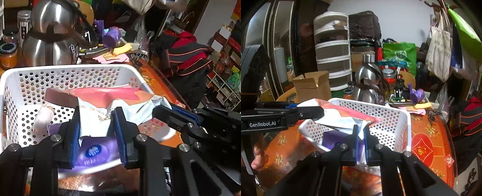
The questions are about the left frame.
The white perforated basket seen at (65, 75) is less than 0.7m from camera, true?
yes
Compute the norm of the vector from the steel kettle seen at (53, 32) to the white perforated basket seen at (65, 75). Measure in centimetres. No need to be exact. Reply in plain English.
Measured in 3D, the distance from the steel kettle seen at (53, 32) to the white perforated basket seen at (65, 75) is 11cm.
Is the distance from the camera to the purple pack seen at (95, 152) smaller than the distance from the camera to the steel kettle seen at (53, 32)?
yes
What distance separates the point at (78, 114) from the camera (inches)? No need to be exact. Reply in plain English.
Along the camera's viewing axis, the point at (78, 114) is 4in out.
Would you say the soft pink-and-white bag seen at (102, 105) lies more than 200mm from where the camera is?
no
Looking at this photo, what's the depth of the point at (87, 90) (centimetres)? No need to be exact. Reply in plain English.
Looking through the camera, the point at (87, 90) is about 17cm away.
